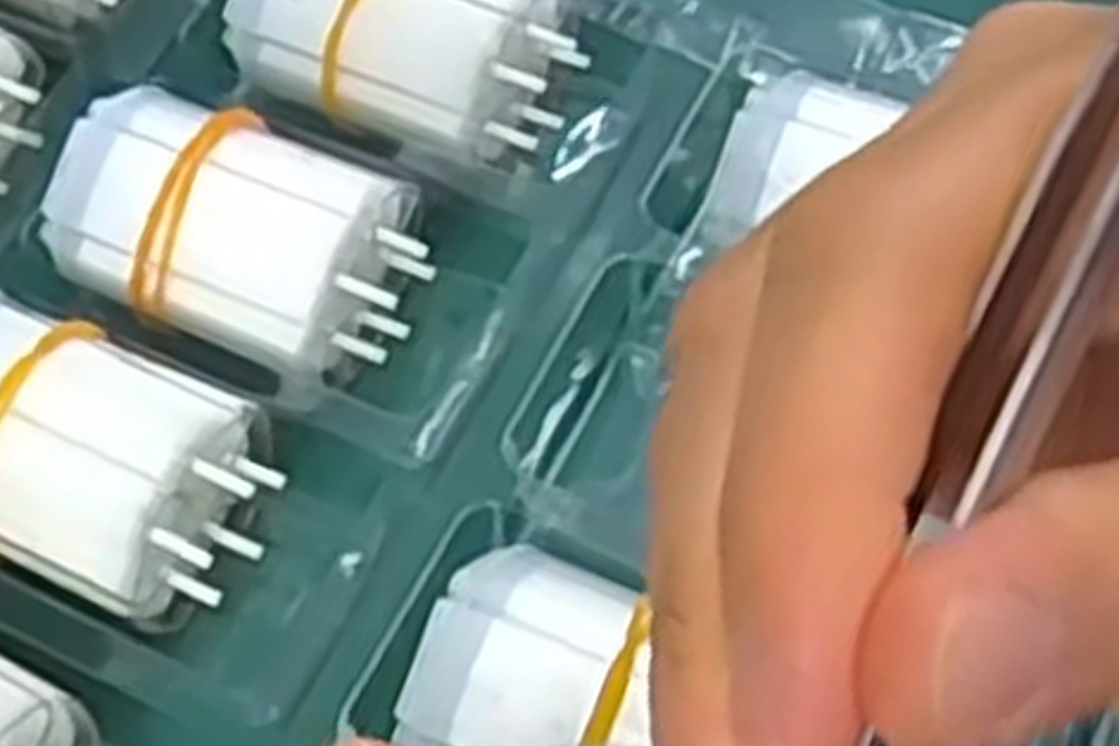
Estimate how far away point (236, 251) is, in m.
0.292
